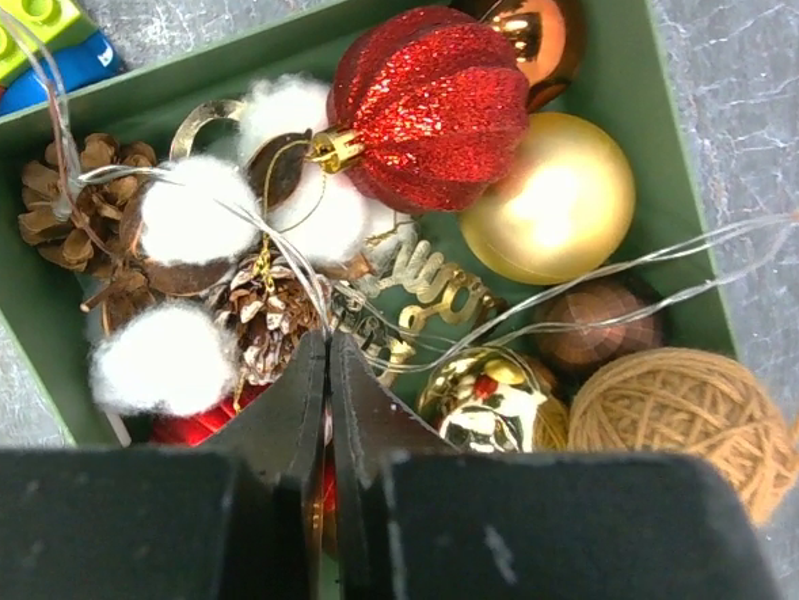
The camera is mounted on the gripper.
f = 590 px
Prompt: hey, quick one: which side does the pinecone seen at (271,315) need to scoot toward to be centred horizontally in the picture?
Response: right

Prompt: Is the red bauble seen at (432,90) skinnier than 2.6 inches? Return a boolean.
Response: true

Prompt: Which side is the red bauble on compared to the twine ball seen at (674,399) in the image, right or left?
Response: left

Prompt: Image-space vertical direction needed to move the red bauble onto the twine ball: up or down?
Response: down

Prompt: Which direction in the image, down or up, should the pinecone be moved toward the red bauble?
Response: up

